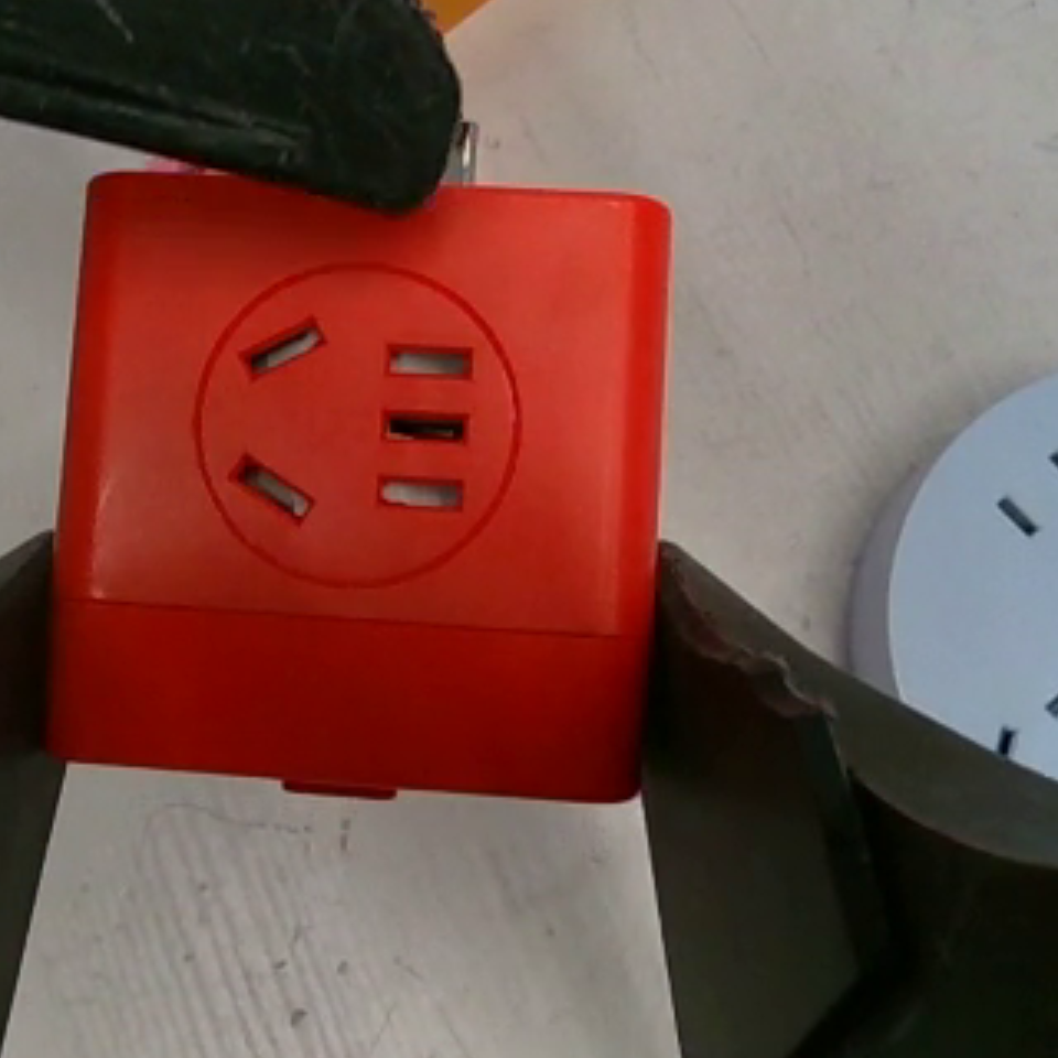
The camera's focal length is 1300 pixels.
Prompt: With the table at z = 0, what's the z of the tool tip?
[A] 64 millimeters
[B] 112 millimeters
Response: [B]

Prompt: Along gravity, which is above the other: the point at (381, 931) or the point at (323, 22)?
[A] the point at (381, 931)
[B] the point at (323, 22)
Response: [B]

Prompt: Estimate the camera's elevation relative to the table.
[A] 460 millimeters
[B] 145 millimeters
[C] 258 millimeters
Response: [C]

